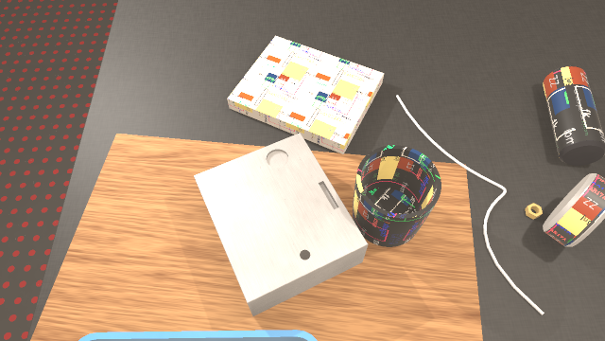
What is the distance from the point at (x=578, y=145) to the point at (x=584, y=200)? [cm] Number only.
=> 11.0
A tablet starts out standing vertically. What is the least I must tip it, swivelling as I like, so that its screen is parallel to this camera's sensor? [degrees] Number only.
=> 58
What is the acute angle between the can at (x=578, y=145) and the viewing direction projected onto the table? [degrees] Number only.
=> 8
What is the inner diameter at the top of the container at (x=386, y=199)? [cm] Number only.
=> 8.1
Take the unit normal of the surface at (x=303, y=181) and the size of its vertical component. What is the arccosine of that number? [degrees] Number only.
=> 0
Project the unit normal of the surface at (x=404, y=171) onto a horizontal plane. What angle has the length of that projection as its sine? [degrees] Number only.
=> 88
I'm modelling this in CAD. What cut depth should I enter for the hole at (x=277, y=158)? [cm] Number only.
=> 0.4
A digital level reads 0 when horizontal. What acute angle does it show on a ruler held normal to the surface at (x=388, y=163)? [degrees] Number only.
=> 2
